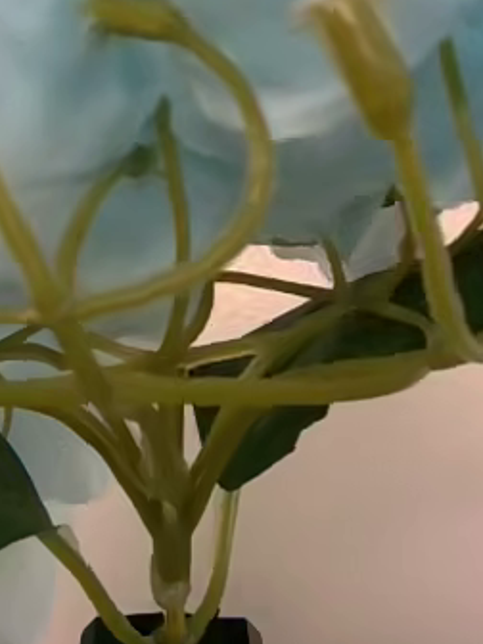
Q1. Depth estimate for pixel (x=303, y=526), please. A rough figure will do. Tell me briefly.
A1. Roughly 31 cm from the viewpoint.

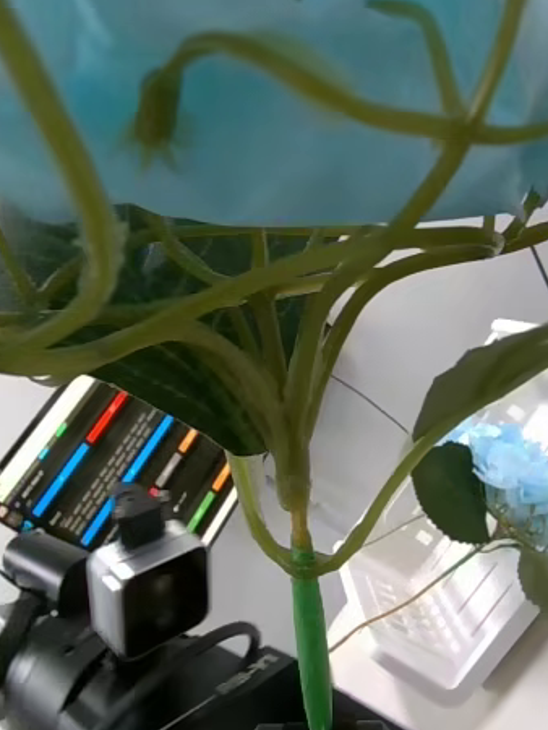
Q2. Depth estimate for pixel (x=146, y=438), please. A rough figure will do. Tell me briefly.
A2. Roughly 193 cm from the viewpoint.

